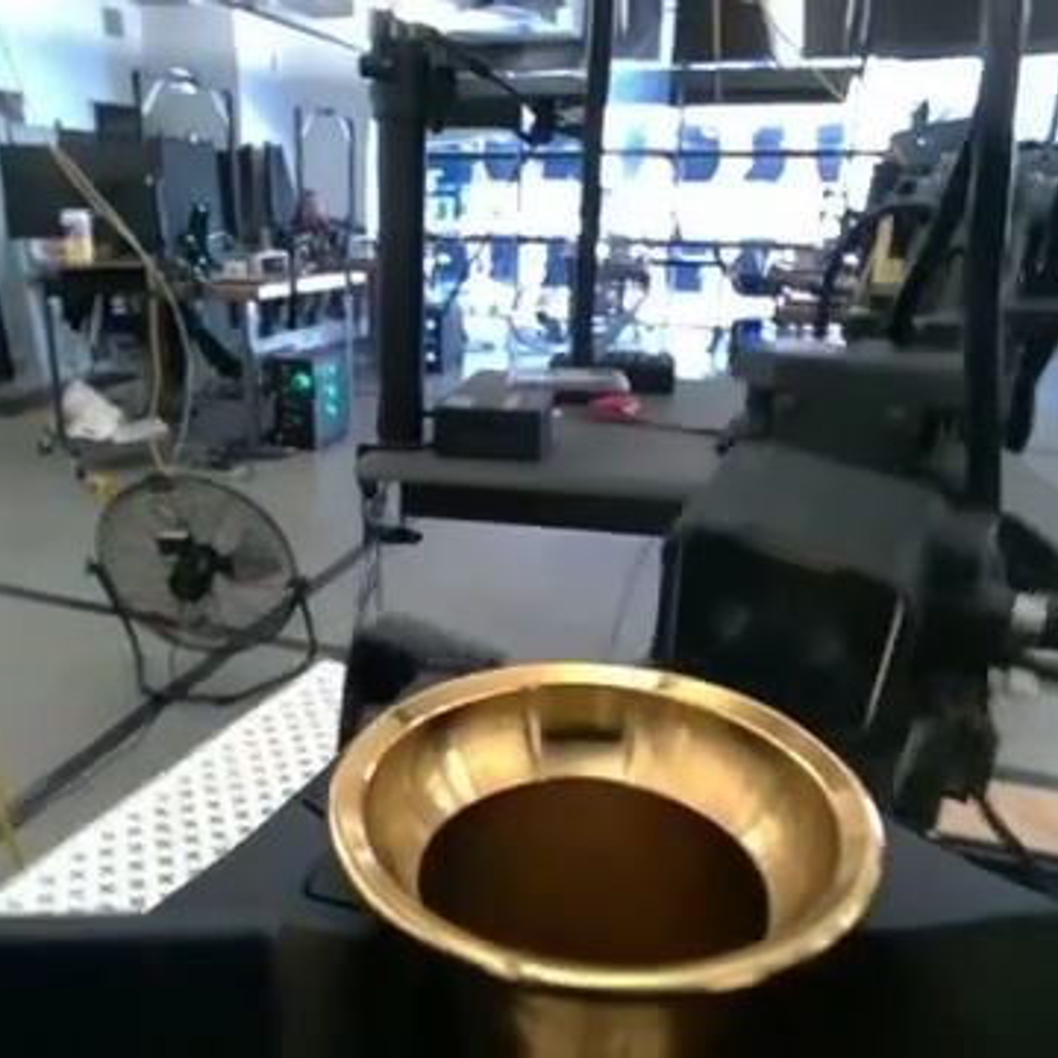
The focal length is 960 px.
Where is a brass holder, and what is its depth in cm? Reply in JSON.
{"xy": [609, 836], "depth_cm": 8.6}
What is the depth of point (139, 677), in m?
2.564
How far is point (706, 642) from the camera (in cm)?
19.6
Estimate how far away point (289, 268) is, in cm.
487.0
